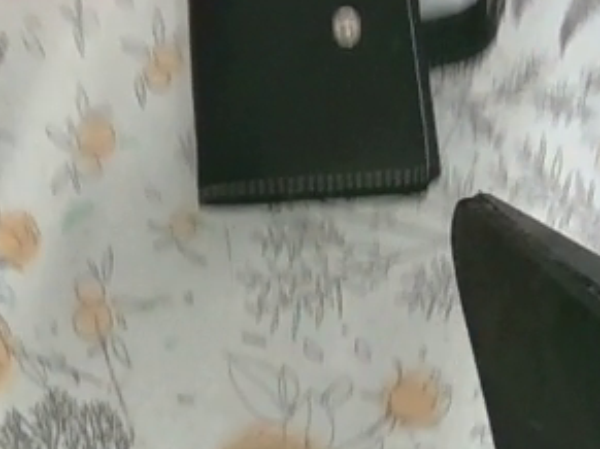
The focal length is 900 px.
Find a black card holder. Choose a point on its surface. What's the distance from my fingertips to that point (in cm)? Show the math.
Where the fingertips would meet: pixel (214, 217), depth ≈ 14.9 cm
Black card holder: pixel (316, 46), depth ≈ 28.6 cm
Forward = object depth − fingertip depth = 28.6 − 14.9 = 13.7 cm
Right of the fingertips ≈ 3.2 cm
Down from the fingertips ≈ -3.8 cm
Total distance = √(forward² + right² + down²) = √(13.7² + 3.2² + (-3.8)²) = 14.6 cm
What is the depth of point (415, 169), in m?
0.275
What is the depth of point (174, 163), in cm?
30.0
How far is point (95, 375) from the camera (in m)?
0.284
